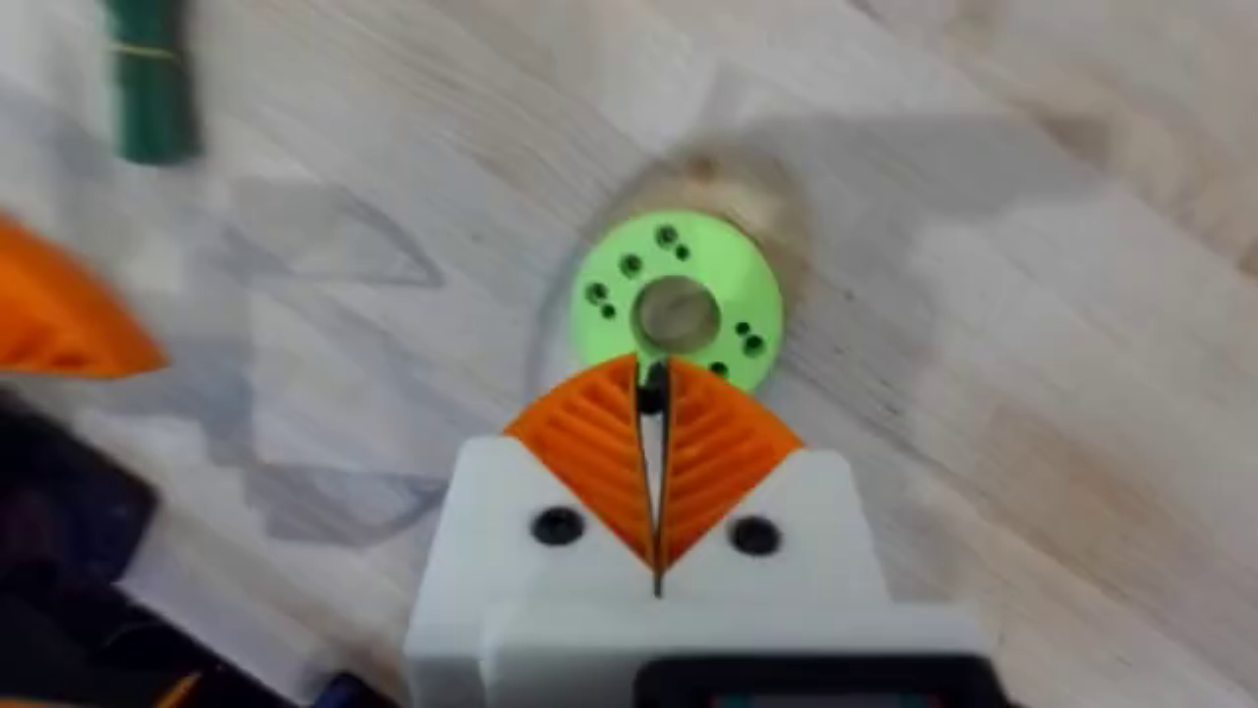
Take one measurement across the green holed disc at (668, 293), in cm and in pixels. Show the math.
Physical size: about 8.7 cm
Opposite edges: (575, 281), (781, 309)
Apparent size = sqrt((781 - 575)^2 + (309 - 281)^2) = 208 px
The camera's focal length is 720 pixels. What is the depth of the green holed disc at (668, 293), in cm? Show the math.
Distance from the camera = focal length * physical size / apparent size = 720 * 8.7 / 208 = 30.1 cm
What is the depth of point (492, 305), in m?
0.33
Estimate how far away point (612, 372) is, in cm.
18.4
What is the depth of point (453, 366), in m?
0.34
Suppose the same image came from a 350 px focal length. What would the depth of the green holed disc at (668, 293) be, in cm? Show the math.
Distance from the camera = focal length * physical size / apparent size = 350 * 8.7 / 208 = 14.6 cm
